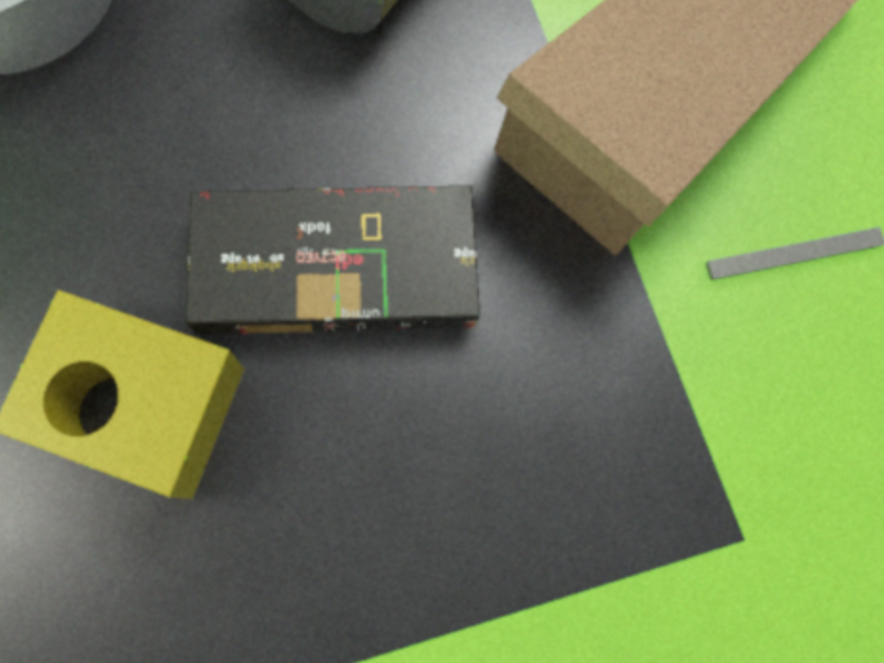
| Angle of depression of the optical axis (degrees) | 77 |
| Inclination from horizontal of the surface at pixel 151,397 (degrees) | 0 |
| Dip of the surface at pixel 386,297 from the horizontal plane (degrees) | 0 |
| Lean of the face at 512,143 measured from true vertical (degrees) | 0 |
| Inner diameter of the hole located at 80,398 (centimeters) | 3 |
